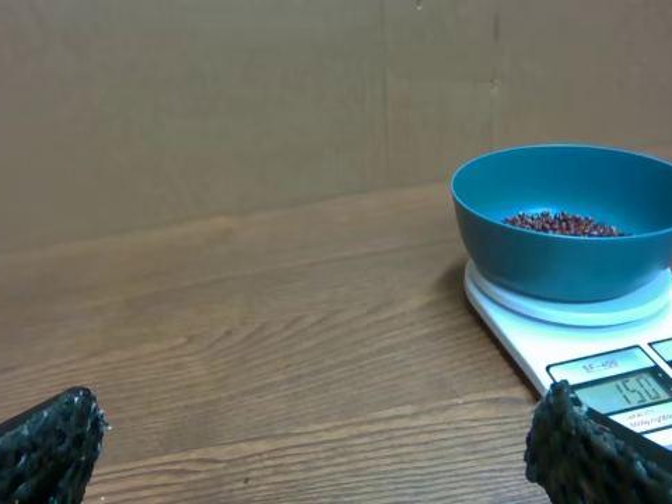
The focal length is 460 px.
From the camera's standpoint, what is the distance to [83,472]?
8.9 centimetres

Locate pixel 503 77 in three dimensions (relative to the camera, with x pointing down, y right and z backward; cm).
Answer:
(-22.3, 21.4, -58.7)

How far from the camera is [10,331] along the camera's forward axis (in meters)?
0.43

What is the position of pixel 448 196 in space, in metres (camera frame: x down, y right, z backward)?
(-0.070, 0.143, -0.584)

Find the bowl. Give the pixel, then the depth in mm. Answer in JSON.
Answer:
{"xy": [580, 221], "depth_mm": 387}

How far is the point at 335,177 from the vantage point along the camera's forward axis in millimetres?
610

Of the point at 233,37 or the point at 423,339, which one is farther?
the point at 233,37

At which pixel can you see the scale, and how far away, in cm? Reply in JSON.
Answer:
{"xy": [658, 375], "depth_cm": 28.1}

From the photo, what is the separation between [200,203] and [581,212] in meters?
0.44

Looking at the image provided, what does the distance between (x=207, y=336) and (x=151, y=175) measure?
0.28 metres

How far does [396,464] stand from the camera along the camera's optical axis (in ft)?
0.88

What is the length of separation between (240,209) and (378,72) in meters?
0.25

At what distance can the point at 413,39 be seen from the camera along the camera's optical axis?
54.9 cm

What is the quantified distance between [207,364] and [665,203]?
0.37 metres

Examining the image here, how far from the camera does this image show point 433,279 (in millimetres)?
428

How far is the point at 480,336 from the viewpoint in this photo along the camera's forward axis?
1.160 ft

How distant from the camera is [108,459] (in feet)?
0.95

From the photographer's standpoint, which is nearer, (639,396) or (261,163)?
(639,396)

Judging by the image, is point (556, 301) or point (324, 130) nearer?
point (556, 301)
